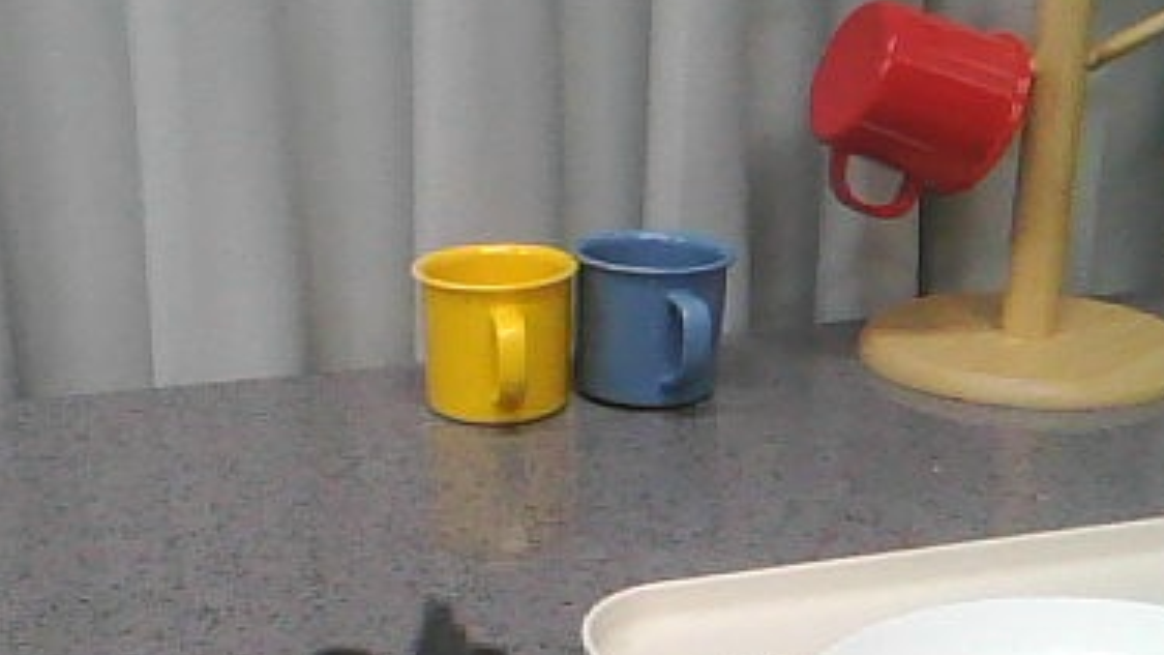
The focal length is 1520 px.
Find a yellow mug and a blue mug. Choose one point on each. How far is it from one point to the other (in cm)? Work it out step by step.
Yellow mug: pixel (495, 333), depth ~ 66.7 cm
Blue mug: pixel (653, 321), depth ~ 68.4 cm
Gap in the image plane ~ 7.2 cm
Depth gap = 68.4 - 66.7 = 1.7 cm
Distance = sqrt(gap in the image plane**2 + depth gap**2) = sqrt(7.2**2 + 1.7**2) = 7.4 cm
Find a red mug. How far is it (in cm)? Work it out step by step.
Location: (914, 103)
Edge pixels: (812, 90), (1013, 144)
Apparent span = sqrt((1013 - 812)**2 + (144 - 90)**2) = 208 px
True span ~ 9.3 cm
Depth = focal length * true span / apparent span = 1520 * 9.3 / 208 = 68.0 cm
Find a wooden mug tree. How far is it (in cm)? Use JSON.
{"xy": [1050, 79], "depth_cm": 69.3}
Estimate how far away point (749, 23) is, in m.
0.767
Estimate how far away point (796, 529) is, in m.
0.576
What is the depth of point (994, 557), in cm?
52.7
